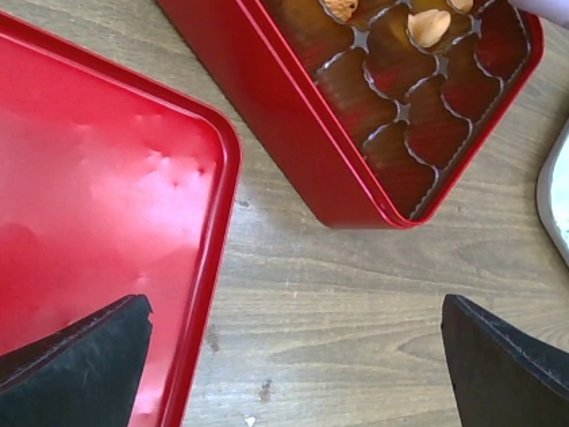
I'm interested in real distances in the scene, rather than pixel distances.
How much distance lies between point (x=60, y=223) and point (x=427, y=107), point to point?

The vector from point (x=60, y=223) to point (x=427, y=107) has a length of 203 mm.

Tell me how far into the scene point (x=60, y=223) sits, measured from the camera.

From the lens, point (x=60, y=223) is about 226 mm away.

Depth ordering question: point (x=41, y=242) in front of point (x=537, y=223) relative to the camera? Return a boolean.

true

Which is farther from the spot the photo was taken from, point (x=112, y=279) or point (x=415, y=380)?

In terms of distance to the camera, between point (x=112, y=279) and point (x=415, y=380) the larger belongs to point (x=415, y=380).

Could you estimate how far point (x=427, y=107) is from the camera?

Point (x=427, y=107) lies at roughly 303 mm from the camera.

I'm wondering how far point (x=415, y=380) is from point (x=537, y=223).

Measured point to point, point (x=537, y=223) and point (x=415, y=380) are 183 mm apart.

